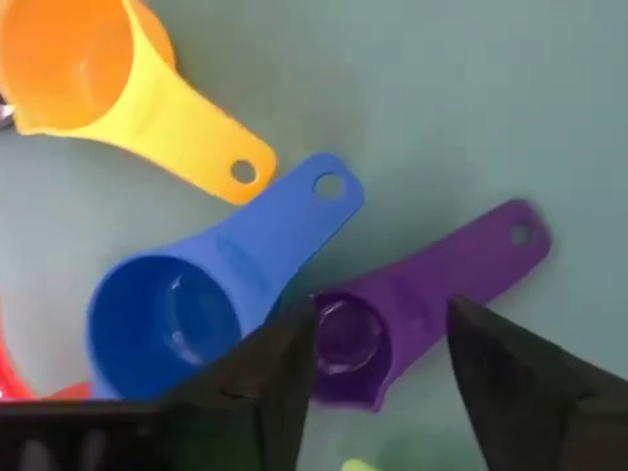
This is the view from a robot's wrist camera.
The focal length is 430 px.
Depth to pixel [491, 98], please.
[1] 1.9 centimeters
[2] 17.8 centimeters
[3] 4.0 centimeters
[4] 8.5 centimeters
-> [2]
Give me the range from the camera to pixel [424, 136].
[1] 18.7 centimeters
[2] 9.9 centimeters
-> [1]
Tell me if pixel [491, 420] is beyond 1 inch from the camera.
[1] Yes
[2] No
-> [1]
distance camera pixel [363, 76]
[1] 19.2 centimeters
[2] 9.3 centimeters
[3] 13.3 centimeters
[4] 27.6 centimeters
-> [1]
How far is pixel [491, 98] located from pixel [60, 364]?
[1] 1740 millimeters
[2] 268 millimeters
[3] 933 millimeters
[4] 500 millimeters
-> [2]
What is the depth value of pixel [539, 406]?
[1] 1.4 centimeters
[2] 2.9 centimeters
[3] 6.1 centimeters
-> [3]
